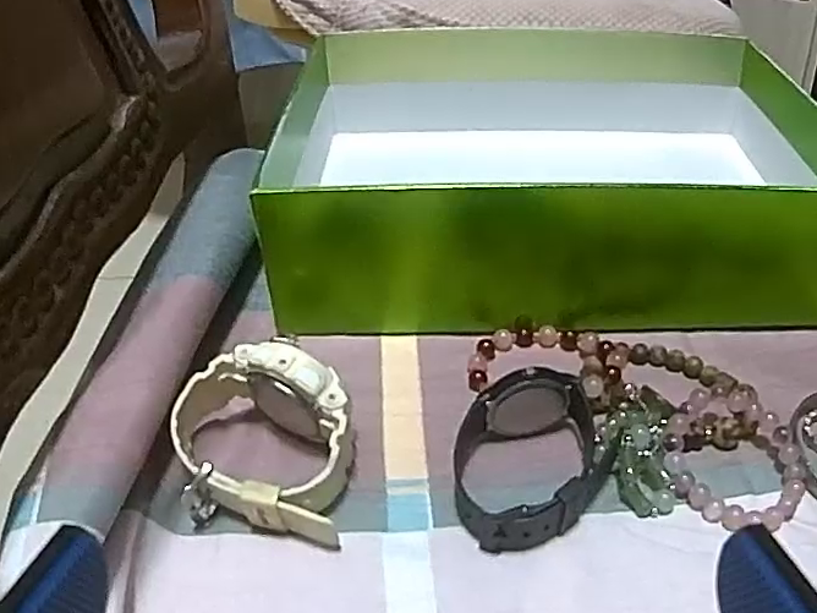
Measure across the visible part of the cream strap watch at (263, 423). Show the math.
Actual size ~ 6.3 cm
Edges: (248, 521), (277, 339)
Size in pixels = sqrt((277 - 248)**2 + (521 - 339)**2) = 184 px
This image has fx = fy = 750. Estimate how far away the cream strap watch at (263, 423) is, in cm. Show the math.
Depth = focal length * actual size / size in pixels = 750 * 6.3 / 184 = 25.7 cm
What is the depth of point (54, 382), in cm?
23.3
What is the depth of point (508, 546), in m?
0.23
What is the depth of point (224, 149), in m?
0.41
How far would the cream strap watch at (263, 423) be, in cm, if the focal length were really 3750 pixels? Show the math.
Depth = focal length * actual size / size in pixels = 3750 * 6.3 / 184 = 128.4 cm
